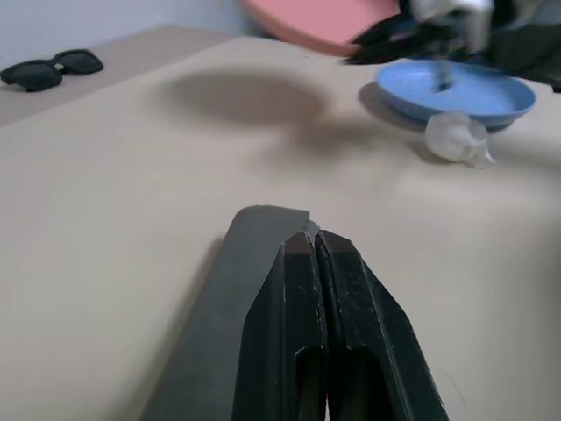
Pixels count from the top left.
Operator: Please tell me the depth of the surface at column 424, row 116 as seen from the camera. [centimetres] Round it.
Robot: Somewhere near 38 cm.
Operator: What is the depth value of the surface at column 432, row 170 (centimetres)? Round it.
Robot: I'd say 32 cm.
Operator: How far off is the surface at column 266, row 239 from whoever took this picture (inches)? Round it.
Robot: I'd say 8 in.
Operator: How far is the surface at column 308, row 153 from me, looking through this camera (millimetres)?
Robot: It's 335 mm away.
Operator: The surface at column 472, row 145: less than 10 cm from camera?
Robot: No
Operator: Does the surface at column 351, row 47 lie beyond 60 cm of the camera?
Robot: No
